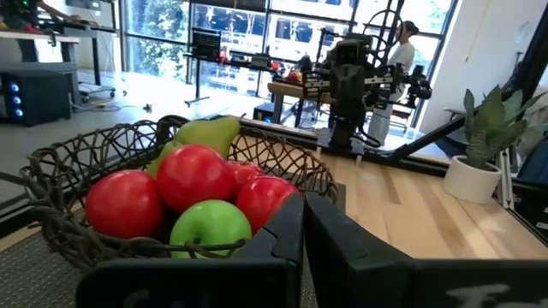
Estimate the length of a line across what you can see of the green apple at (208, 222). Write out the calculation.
True size: about 7.0 cm
Edge pixels: (176, 223), (248, 221)
Size in the image = sqrt((248 - 176)^2 + (223 - 221)^2) = 72 px
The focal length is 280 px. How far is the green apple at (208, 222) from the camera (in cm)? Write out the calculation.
Depth = focal length * true size / size in the image = 280 * 7.0 / 72 = 27.2 cm
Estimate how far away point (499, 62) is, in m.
3.429
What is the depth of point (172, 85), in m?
4.476
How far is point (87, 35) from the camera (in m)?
3.478
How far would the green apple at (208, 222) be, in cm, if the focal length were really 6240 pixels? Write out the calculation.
Depth = focal length * true size / size in the image = 6240 * 7.0 / 72 = 606.7 cm
